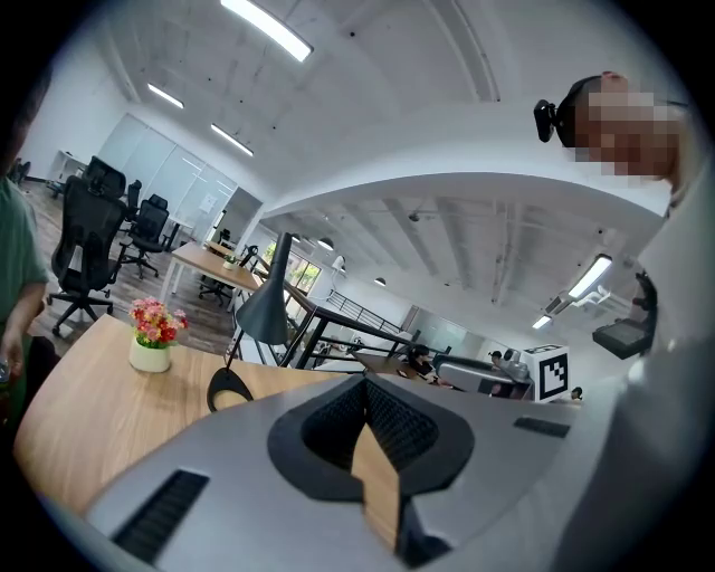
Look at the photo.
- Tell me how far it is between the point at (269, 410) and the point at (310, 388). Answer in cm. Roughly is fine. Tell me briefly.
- Roughly 3 centimeters in a straight line.
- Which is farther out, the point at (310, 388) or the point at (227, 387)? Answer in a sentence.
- That's the point at (227, 387).
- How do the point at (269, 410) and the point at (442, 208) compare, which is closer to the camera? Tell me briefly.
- The point at (269, 410), I think.
